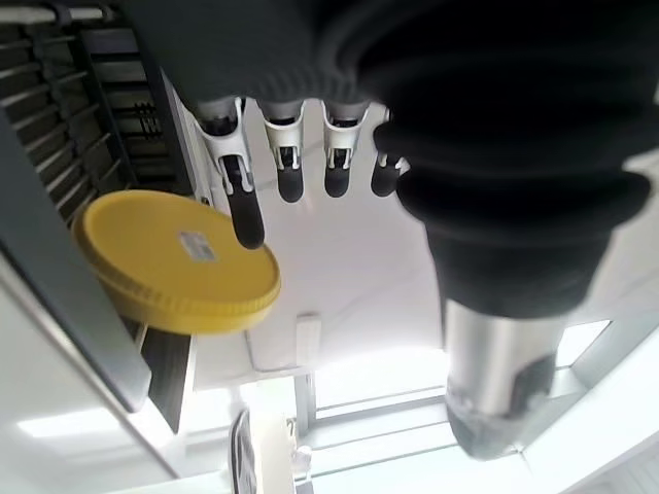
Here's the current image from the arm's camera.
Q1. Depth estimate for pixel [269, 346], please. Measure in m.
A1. approximately 0.968 metres

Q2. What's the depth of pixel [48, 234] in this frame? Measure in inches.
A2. approximately 5.3 inches

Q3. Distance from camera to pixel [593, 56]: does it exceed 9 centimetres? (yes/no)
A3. no

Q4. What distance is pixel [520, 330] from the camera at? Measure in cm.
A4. approximately 6.2 centimetres

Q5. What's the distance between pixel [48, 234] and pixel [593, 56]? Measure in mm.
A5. approximately 179 millimetres

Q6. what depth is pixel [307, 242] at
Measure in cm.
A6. approximately 75.6 centimetres

